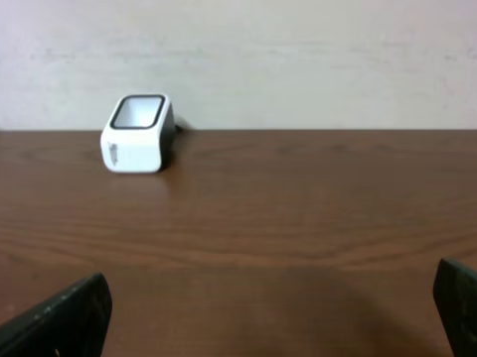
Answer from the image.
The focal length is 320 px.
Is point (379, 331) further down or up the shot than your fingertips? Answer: Down.
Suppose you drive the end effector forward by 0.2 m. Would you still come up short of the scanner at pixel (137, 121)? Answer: Yes.
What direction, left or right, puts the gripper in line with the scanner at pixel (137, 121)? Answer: Left.
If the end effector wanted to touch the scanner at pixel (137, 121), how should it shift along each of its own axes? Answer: 0.188 m left, 0.050 m down, 0.391 m forward.
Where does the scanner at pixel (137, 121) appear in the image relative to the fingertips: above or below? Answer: Above.
